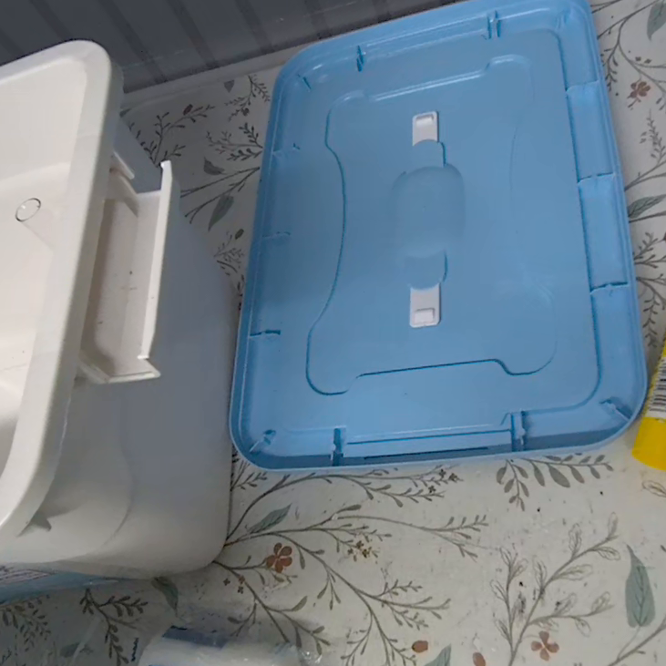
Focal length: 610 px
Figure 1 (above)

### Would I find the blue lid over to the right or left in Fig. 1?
right

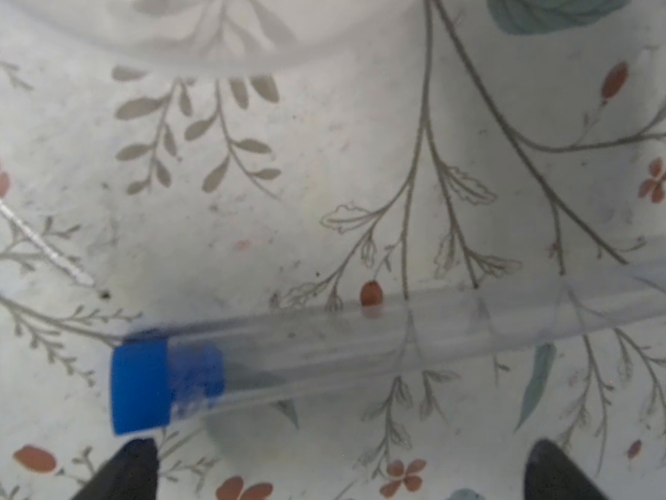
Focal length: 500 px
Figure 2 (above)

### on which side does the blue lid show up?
left

